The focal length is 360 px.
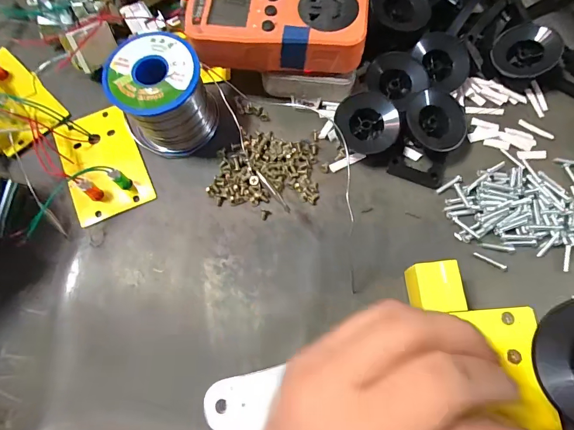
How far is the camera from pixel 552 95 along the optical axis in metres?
0.302

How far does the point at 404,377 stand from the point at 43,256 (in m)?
0.260

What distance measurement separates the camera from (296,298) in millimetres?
256

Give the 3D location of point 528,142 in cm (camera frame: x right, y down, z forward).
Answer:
(19.3, -5.8, 28.8)

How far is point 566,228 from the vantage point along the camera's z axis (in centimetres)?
26.3

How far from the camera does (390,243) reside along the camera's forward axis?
26.7 centimetres

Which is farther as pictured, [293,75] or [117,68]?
[293,75]

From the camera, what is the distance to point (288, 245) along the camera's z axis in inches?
10.66

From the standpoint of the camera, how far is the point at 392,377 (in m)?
0.126

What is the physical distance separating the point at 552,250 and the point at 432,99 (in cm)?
14.0

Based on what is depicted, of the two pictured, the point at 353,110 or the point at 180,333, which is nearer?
the point at 180,333

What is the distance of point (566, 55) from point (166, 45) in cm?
33.0

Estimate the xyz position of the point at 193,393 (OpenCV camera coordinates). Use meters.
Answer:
(-0.061, 0.116, 0.235)

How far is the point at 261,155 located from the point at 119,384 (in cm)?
18.8

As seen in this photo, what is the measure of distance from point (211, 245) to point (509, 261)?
0.217 m

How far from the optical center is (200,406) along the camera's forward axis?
0.762 ft

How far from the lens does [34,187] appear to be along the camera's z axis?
26.9cm

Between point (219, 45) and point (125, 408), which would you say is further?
point (219, 45)

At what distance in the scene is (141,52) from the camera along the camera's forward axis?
25.2cm

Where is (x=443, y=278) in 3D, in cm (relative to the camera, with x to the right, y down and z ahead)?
(9.6, 3.9, 22.1)

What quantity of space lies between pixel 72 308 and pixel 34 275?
0.044 m
